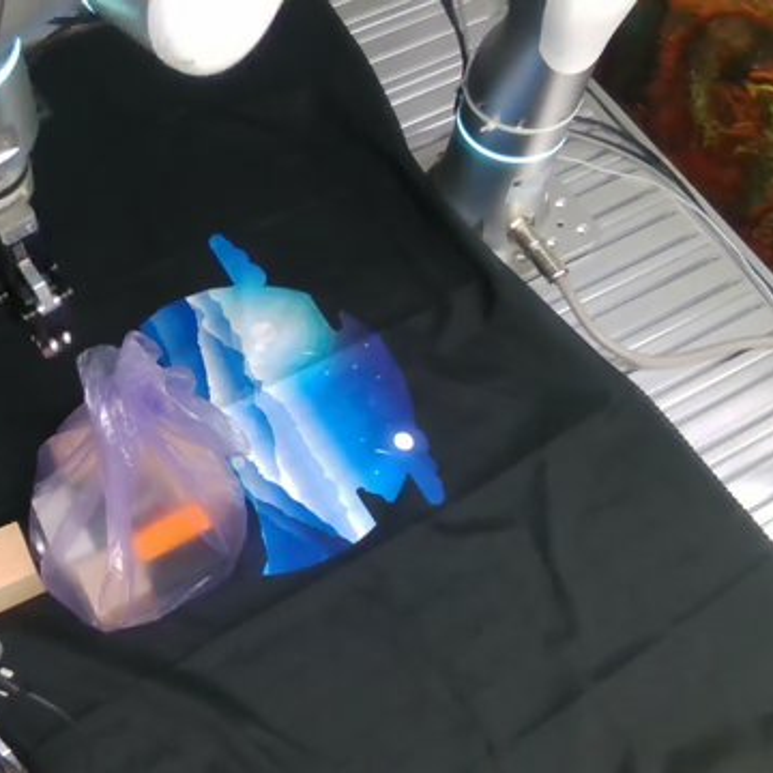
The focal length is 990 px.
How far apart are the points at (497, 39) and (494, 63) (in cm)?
2.3
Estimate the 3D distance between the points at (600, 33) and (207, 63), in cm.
54.5
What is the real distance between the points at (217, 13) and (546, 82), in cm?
55.9
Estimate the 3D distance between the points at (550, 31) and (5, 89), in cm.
54.8
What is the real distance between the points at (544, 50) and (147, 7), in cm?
54.8
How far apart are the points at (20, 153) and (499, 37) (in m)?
0.554
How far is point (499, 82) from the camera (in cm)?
100.7
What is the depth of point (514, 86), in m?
0.999
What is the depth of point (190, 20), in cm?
52.0
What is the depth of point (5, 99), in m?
0.604
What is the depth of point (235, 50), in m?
0.559
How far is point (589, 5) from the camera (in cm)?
88.6
